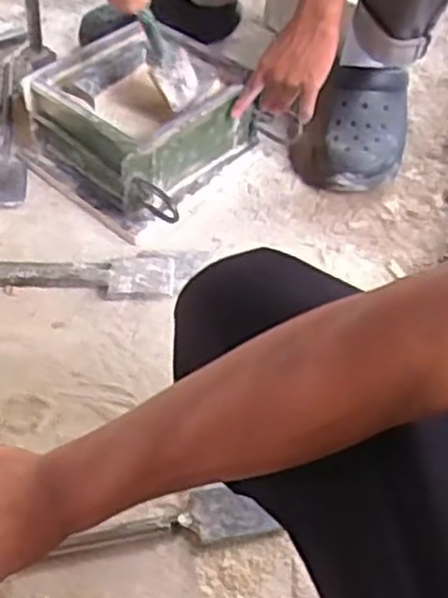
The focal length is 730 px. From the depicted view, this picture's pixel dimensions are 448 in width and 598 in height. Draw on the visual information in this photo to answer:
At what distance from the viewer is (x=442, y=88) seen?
1150mm

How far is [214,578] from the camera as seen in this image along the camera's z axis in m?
0.712

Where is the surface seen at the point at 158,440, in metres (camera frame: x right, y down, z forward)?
(-0.040, 0.084, 0.433)

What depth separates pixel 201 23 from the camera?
119.3 cm

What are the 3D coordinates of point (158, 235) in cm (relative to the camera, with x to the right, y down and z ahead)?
(-8.7, -8.2, 96.1)

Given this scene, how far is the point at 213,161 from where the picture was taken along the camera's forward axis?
1025 mm

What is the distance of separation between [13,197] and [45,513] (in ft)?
2.053

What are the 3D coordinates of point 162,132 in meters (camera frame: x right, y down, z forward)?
(-0.076, -0.202, 0.893)

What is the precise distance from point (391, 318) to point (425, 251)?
0.632m

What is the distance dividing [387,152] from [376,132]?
0.032 m

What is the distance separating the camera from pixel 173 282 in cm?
90.8

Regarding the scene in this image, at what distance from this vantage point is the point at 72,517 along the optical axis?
1.488 feet

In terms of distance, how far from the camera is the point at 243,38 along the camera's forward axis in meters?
1.236

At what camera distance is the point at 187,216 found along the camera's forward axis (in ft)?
3.240

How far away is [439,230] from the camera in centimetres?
98.7
